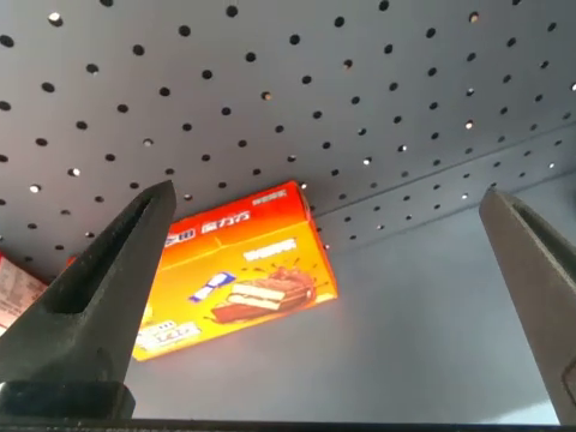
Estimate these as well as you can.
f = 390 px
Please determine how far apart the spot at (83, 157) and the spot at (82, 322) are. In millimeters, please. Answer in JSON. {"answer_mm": 181}
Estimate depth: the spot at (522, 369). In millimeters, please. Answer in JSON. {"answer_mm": 251}
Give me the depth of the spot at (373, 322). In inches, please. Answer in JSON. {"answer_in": 11.7}
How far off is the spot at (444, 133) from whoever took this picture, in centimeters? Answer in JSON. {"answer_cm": 27.3}
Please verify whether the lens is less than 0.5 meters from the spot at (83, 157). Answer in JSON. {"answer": true}
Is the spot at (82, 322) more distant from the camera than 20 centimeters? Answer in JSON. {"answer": false}
